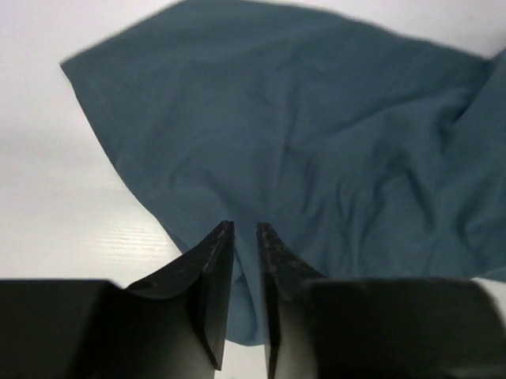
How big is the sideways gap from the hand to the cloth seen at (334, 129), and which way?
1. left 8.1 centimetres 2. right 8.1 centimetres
2. right 8.1 centimetres
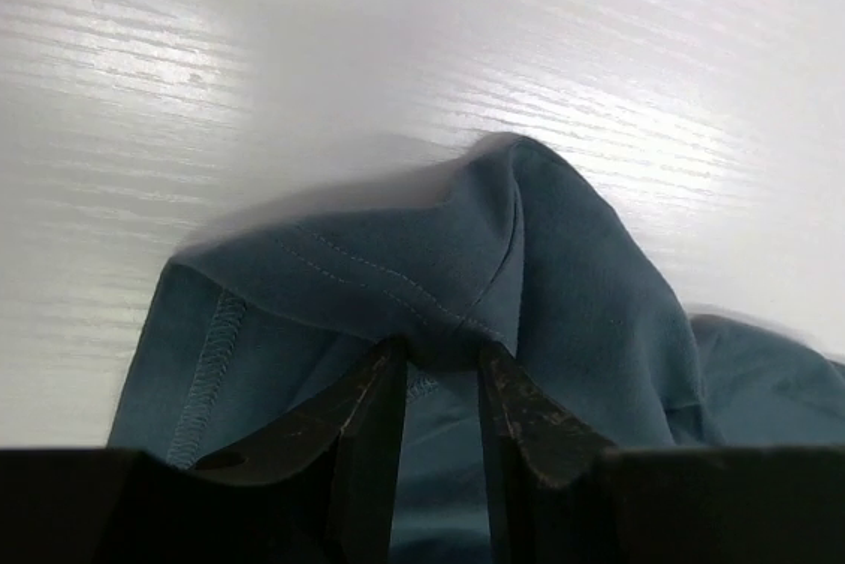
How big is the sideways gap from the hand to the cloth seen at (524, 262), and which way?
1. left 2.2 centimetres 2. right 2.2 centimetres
2. right 2.2 centimetres
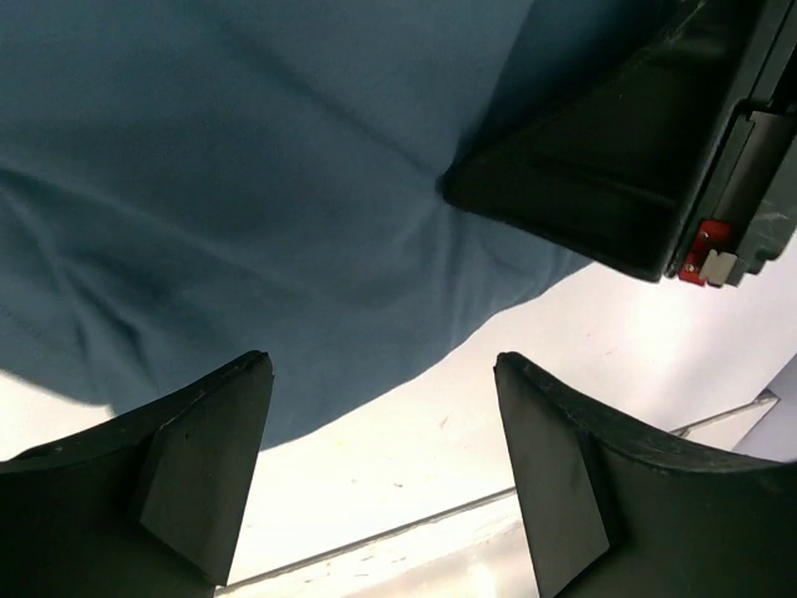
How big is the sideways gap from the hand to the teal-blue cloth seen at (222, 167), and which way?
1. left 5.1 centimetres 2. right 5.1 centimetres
1. left 5.1 centimetres
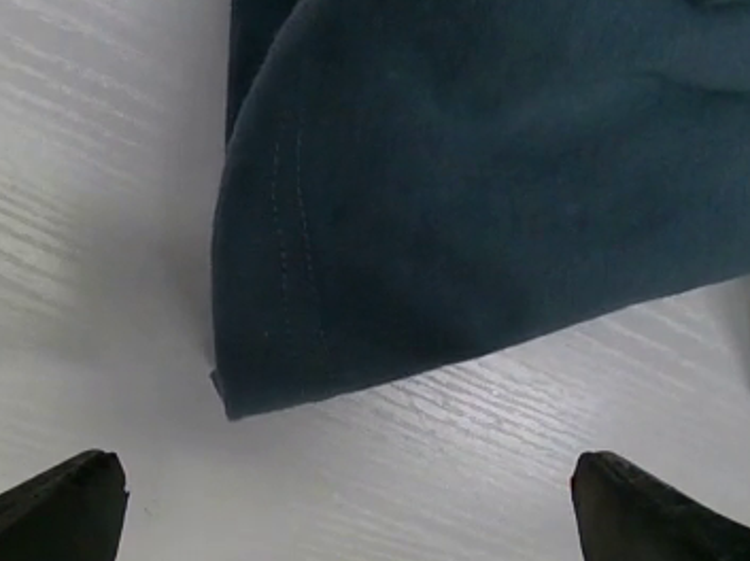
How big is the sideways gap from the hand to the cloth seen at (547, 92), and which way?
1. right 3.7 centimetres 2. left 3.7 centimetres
1. right 3.7 centimetres
